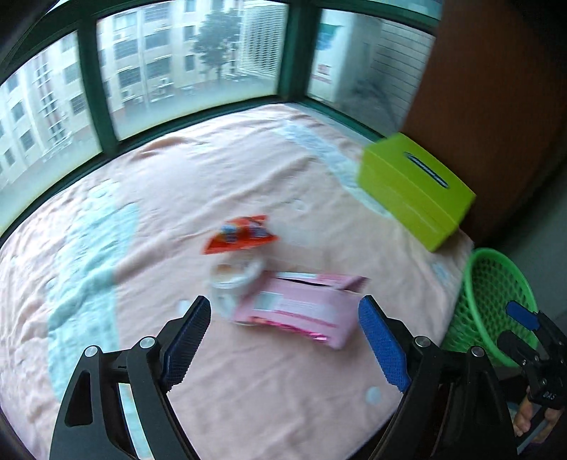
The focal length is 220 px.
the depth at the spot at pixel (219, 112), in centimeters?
55.8 cm from the camera.
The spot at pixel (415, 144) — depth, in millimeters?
The depth is 357 mm.
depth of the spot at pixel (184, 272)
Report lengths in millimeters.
Roughly 265 mm from the viewpoint.
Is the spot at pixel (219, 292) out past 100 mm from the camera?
yes
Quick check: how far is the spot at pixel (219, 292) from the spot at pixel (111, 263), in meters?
That's roughly 0.188 m.
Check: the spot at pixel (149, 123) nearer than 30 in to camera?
yes
